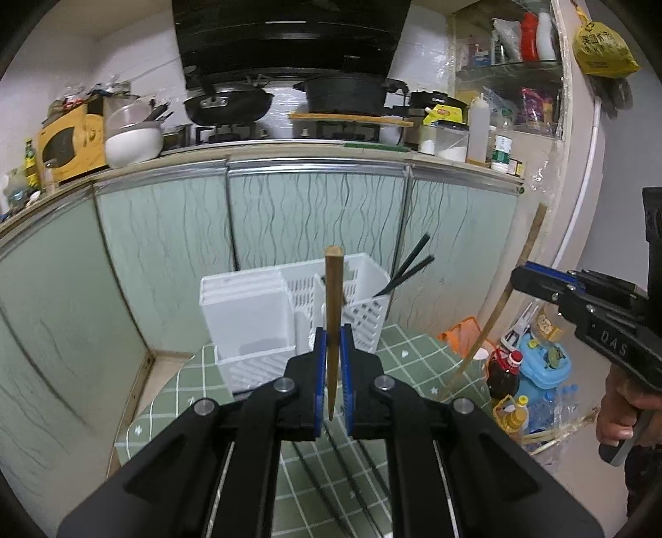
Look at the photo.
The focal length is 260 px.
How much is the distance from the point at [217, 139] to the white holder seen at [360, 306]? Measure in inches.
30.4 inches
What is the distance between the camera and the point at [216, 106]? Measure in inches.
23.0 inches
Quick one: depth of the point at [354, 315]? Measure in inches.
12.9 inches
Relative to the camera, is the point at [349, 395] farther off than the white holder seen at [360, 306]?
No
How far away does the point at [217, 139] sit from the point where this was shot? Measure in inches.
28.5 inches
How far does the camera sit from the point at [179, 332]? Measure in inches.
30.3 inches
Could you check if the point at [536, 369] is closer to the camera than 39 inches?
Yes
